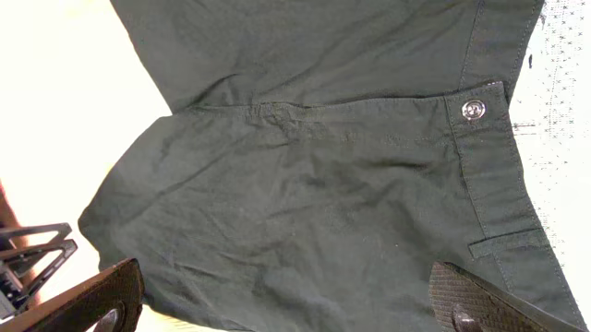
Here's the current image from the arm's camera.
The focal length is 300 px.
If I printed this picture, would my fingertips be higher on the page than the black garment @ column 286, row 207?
No.
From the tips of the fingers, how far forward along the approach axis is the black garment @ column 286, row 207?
I'd say 18.9 centimetres.
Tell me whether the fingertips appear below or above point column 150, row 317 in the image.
The fingertips appear above point column 150, row 317 in the image.
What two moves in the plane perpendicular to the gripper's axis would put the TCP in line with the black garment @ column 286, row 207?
The gripper should go 0.7 centimetres left and 9.6 centimetres down.
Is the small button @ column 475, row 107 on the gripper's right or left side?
From what I can see, right.
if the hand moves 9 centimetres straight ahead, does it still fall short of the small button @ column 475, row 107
Yes.
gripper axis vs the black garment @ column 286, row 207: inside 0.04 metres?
No.
